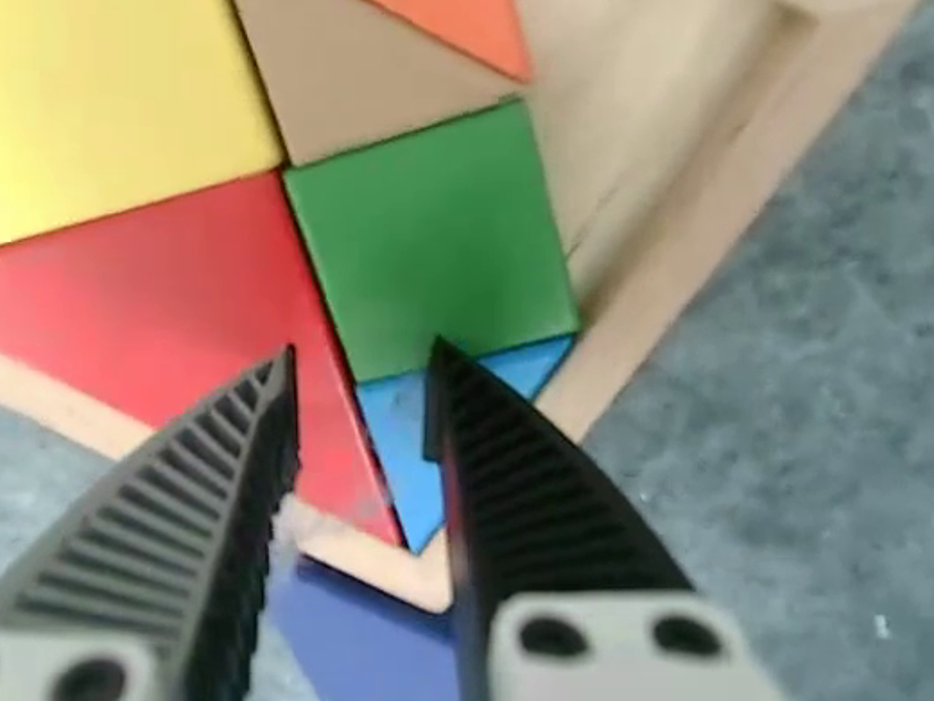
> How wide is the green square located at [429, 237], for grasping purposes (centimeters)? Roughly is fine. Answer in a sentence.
A gripper closing on the green square located at [429, 237] needs an opening of about 3 centimeters.
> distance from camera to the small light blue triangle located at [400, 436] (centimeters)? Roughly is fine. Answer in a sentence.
The distance between the lens and the small light blue triangle located at [400, 436] is 13 centimeters.
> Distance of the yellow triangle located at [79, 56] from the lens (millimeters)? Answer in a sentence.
The yellow triangle located at [79, 56] appears at a camera distance of 105 millimeters.
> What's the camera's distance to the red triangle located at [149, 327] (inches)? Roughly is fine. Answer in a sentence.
From the lens, the red triangle located at [149, 327] is about 5 inches away.
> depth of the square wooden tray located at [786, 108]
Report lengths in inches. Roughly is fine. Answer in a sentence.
Relative to the camera, the square wooden tray located at [786, 108] sits at a depth of 4 inches.
